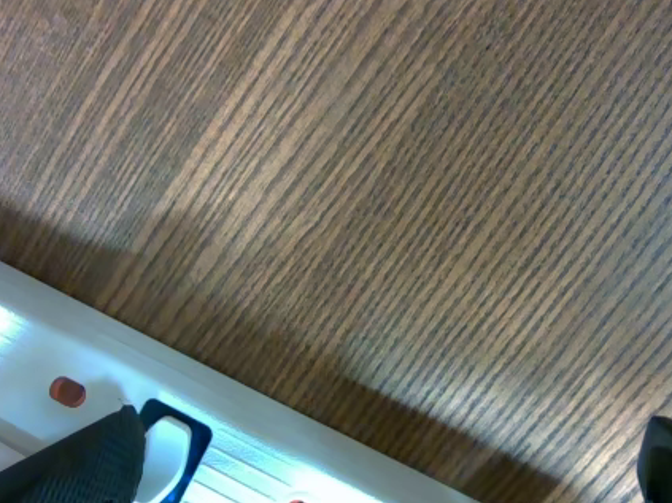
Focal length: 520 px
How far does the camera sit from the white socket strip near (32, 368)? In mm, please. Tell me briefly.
The camera is 113 millimetres from the white socket strip near (32, 368).
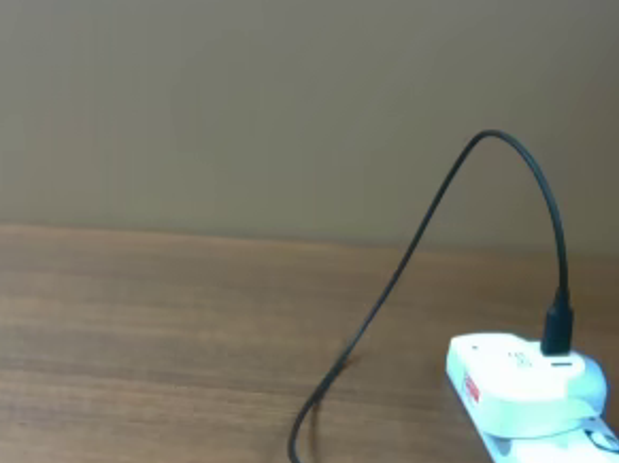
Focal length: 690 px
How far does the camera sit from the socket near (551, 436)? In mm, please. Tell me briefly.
The camera is 354 millimetres from the socket near (551, 436).
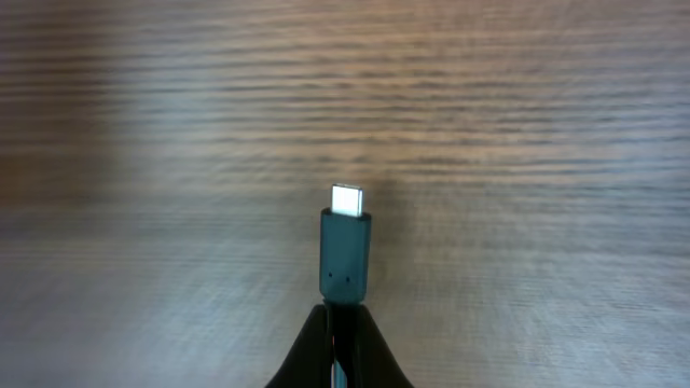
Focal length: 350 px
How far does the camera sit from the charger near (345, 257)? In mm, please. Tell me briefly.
The camera is 90 millimetres from the charger near (345, 257).
